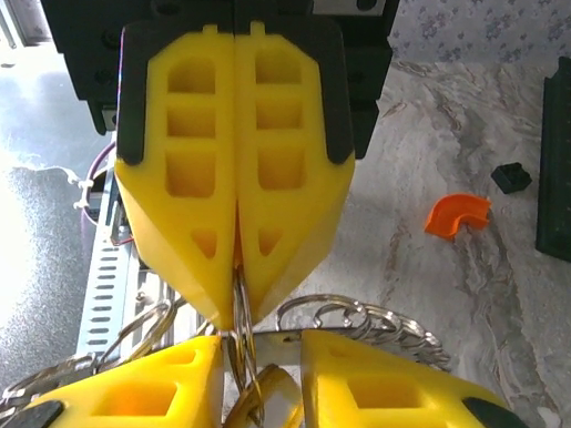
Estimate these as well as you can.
[request] Fingertips to the small gold key located at (258, 423): how far, in centimeters? Tell me briefly.
[reply] Approximately 1.5 cm.
